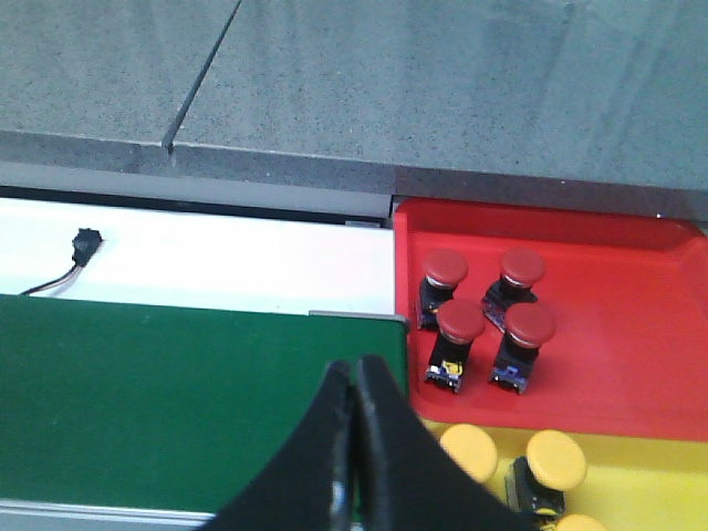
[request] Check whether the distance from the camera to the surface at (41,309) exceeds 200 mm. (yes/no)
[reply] Yes.
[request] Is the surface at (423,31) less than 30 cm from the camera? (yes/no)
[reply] No.
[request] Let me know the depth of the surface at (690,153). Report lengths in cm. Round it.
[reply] 57 cm.
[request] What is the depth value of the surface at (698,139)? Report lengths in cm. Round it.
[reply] 58 cm.
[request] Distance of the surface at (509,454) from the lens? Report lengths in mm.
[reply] 422 mm.
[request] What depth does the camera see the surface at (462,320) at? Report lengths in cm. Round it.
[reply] 42 cm.
